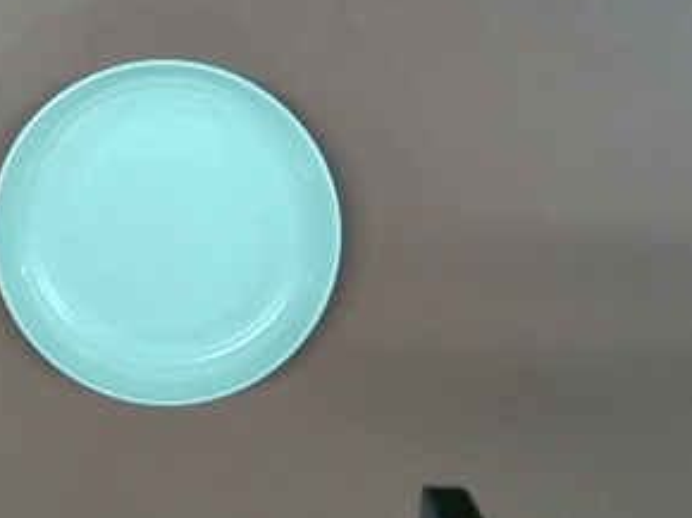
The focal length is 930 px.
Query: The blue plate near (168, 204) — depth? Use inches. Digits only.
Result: 21.2
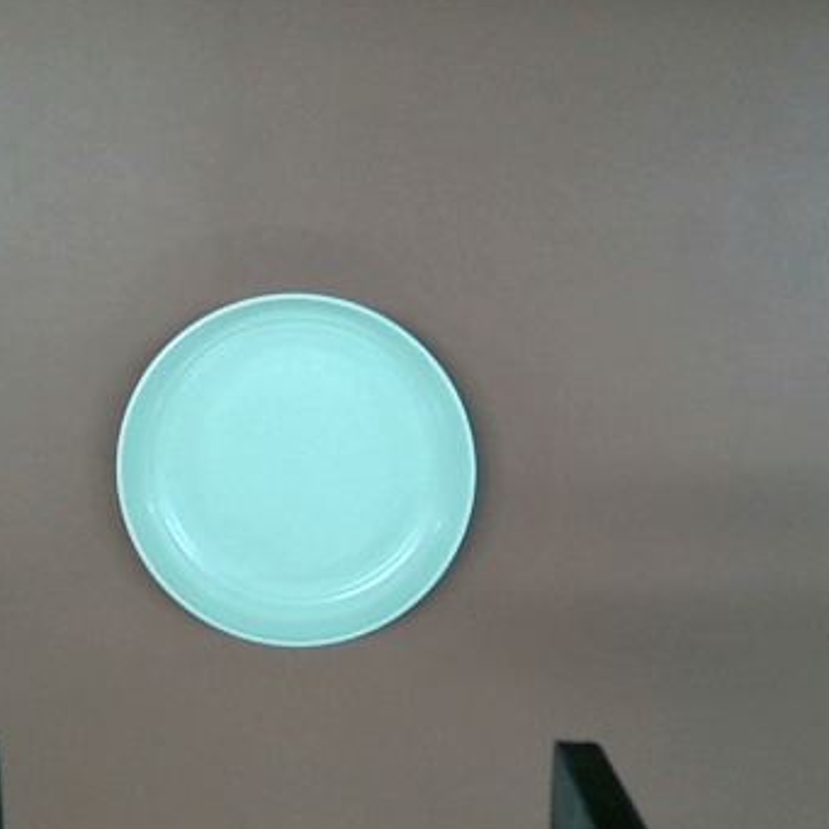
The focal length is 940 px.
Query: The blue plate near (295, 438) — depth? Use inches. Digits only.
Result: 21.1
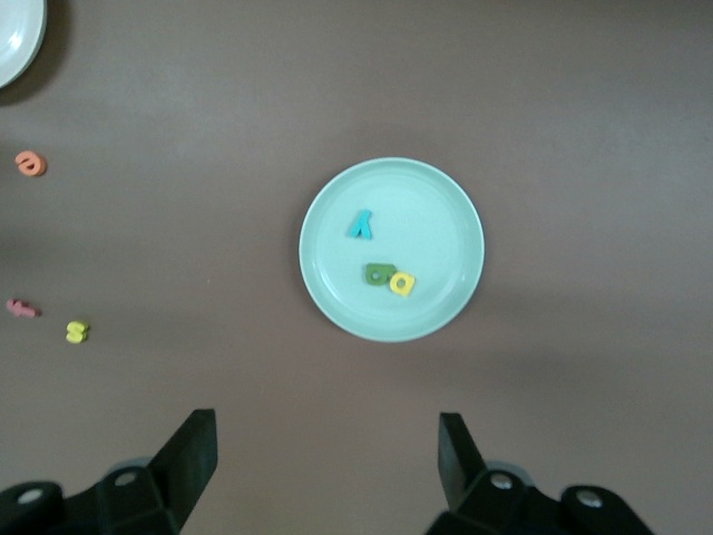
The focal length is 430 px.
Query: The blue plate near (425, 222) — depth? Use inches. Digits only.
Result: 18.7
